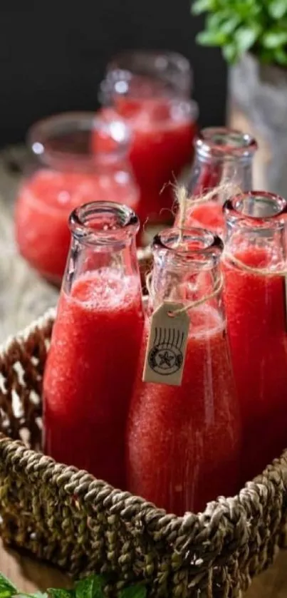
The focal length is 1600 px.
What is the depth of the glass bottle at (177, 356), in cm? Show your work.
Edge pixels: (184, 229), (182, 514)
True size ≈ 16.8 cm
Size in pixels = √((184 - 182)² + (514 - 229)²) = 285 px
Depth = focal length × true size / size in pixels = 1600 × 16.8 / 285 = 94.3 cm
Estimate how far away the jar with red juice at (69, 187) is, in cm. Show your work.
Edge pixels: (59, 114), (59, 283)
True size ≈ 14.9 cm
Size in pixels = 283 - 114 = 169 px
Depth = focal length × true size / size in pixels = 1600 × 14.9 / 169 = 141.1 cm
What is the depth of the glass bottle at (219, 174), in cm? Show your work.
Edge pixels: (229, 128), (211, 230)
True size ≈ 6.8 cm
Size in pixels = √((229 - 211)² + (230 - 128)²) = 104 px
Depth = focal length × true size / size in pixels = 1600 × 6.8 / 104 = 104.6 cm
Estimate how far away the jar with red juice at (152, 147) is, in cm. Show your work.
Edge pixels: (139, 51), (167, 221)
True size ≈ 16.5 cm
Size in pixels = √((167 - 139)² + (221 - 51)²) = 172 px
Depth = focal length × true size / size in pixels = 1600 × 16.5 / 172 = 153.5 cm
